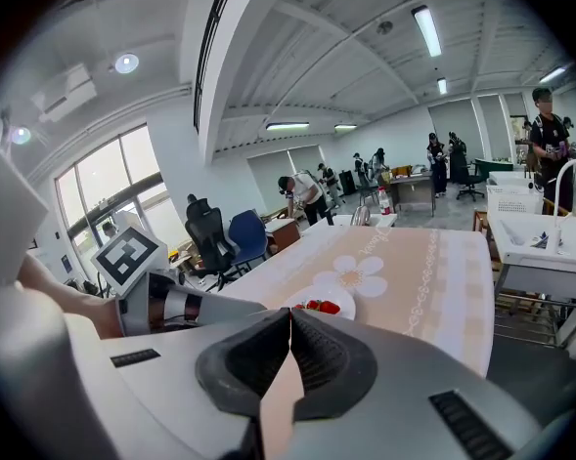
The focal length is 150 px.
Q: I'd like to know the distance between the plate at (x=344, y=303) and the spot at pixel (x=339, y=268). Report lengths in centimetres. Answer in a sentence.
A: They're about 12 cm apart.
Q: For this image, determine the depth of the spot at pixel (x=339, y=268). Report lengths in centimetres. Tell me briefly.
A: Looks like 37 cm.
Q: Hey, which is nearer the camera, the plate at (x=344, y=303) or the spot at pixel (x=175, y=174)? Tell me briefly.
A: The plate at (x=344, y=303), it seems.
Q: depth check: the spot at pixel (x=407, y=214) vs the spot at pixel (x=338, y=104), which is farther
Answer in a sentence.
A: The spot at pixel (x=338, y=104) lies farther out.
